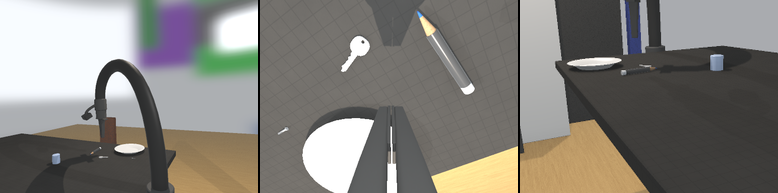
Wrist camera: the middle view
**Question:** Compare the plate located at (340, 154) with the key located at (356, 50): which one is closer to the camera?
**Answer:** the key

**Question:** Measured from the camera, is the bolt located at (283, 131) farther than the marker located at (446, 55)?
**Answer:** yes

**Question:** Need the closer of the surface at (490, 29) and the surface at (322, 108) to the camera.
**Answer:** the surface at (490, 29)

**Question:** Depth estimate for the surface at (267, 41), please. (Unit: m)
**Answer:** approximately 0.204 meters

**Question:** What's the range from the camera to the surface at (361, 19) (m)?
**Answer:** approximately 0.191 meters

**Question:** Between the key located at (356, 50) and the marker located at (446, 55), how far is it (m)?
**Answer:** approximately 0.100 meters

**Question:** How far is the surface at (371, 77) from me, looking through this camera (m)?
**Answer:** approximately 0.223 meters

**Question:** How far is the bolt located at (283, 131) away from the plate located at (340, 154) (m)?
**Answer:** approximately 0.090 meters

